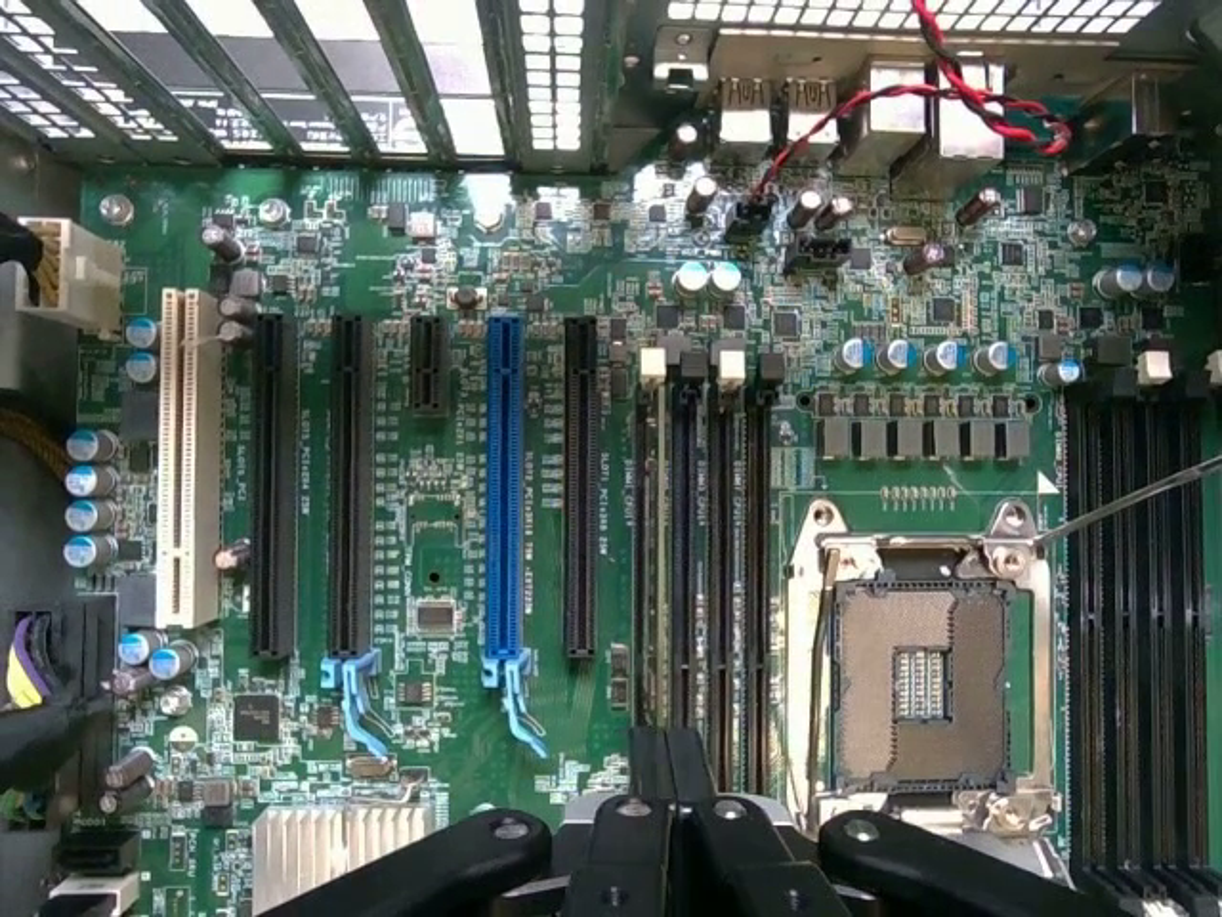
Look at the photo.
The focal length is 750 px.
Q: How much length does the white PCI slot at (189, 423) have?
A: ~86 mm
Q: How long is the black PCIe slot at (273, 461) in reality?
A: ~90 mm
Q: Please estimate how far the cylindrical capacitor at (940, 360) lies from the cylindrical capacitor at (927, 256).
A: ~29 mm
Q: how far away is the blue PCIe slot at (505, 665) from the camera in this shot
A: ~198 mm
